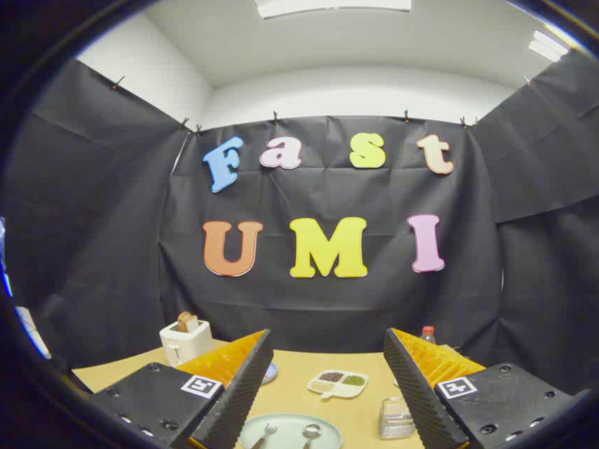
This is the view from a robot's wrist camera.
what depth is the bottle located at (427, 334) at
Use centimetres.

approximately 45.5cm

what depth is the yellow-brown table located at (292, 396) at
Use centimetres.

approximately 43.3cm

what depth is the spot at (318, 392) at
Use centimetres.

approximately 44.2cm

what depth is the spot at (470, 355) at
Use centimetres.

approximately 68.1cm

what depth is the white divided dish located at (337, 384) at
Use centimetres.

approximately 47.9cm

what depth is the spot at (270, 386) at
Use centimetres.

approximately 48.6cm

